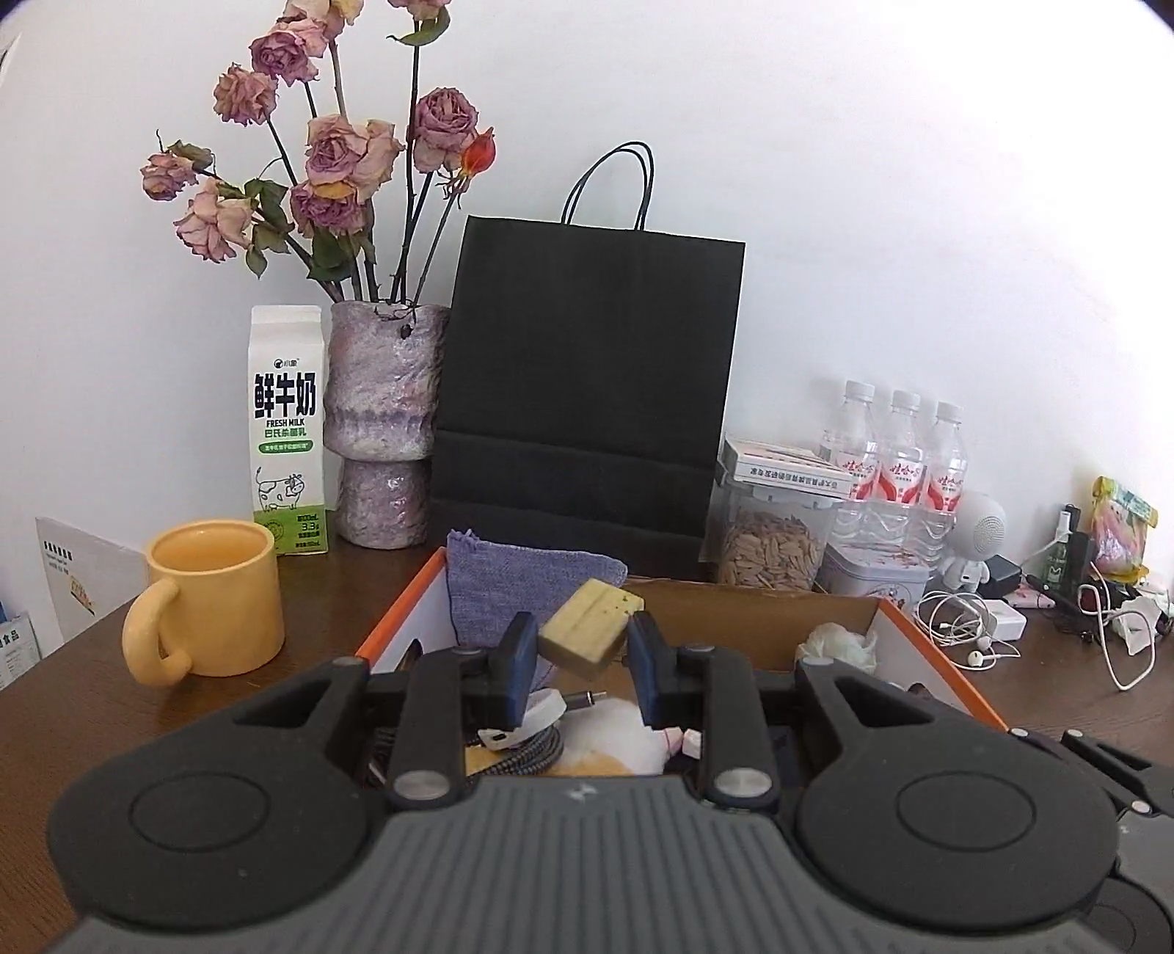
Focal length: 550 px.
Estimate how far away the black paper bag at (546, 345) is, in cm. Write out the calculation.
Physical span ≈ 24.8 cm
Endpoints: (448, 332), (728, 371)
Span in the image = √((728 − 448)² + (371 − 332)²) = 283 px
Distance = focal length × physical span / span in the image = 550 × 24.8 / 283 = 48.2 cm
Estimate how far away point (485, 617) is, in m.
0.353
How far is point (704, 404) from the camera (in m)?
0.458
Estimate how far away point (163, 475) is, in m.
0.640
